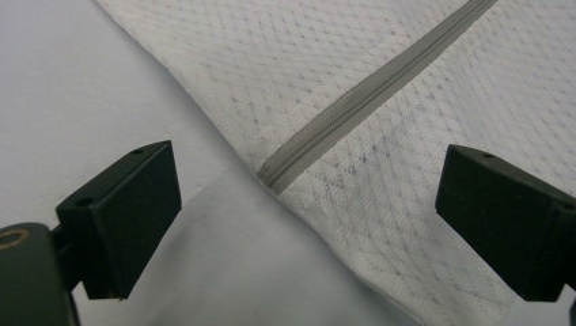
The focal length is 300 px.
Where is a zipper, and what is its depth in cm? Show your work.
Position in the image: (381, 84)
Edge pixels: (368, 77), (386, 99)
Span in pixels = √((386 - 368)² + (99 - 77)²) = 28 px
Real span ≈ 1.4 cm
Depth = focal length × real span / span in pixels = 300 × 1.4 / 28 = 15.0 cm
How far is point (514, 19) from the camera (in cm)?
15.9
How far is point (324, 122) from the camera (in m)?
0.128
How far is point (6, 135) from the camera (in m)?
0.122
